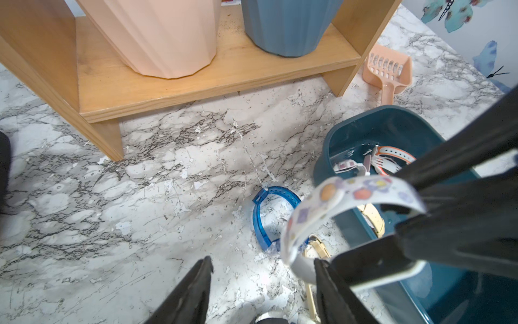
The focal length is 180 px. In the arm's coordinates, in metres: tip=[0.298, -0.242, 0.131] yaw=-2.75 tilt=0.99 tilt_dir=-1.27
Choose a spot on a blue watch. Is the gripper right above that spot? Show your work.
Blue watch: at (278, 190)
Where the gripper would land: (247, 271)
Error right in the image ≈ 0.035 m
Error up in the image ≈ 0.084 m
Image right, in the arm's axes = (cos(yaw), sin(yaw)) = (cos(-2.75), sin(-2.75)) = (-0.924, -0.382)
Image up, in the arm's axes = (-sin(yaw), cos(yaw)) = (0.382, -0.924)
Move = error right * image right + error up * image up = 0.035 * (-0.924, -0.382) + 0.084 * (0.382, -0.924) = (0.000, -0.091) m
Goal = tip + move = (0.298, -0.242) + (0.000, -0.091) = (0.298, -0.333) m
Distance to move = sqrt(0.000^2 + (-0.091)^2) = 0.091 m
Lined up (within 0.02 m)? 0.091 >= 0.02, so no
